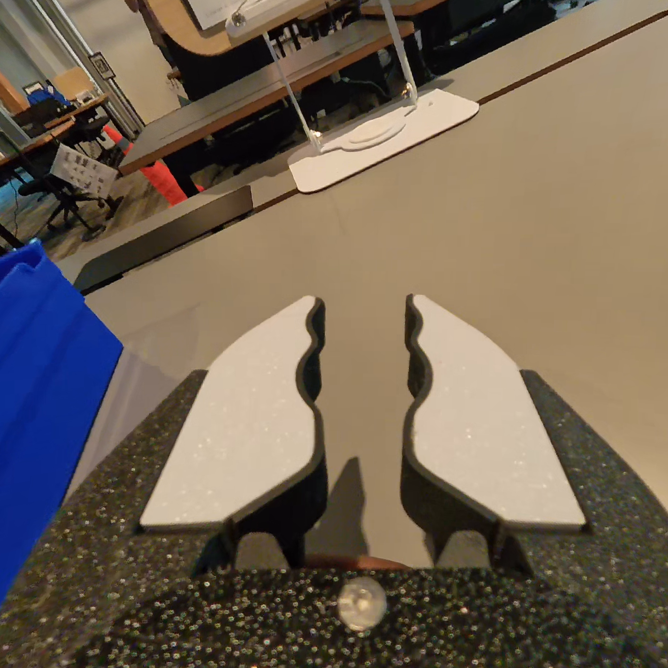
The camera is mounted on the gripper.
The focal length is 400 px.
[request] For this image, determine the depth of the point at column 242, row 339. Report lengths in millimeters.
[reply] 107 mm
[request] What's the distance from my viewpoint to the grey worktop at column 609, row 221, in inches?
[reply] 9.3 in
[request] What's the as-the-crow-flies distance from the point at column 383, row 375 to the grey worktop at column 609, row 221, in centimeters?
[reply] 17.4 cm
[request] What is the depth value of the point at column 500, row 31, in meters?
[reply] 1.815 m
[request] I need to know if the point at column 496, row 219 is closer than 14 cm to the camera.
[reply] no
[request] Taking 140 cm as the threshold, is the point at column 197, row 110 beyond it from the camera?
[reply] yes
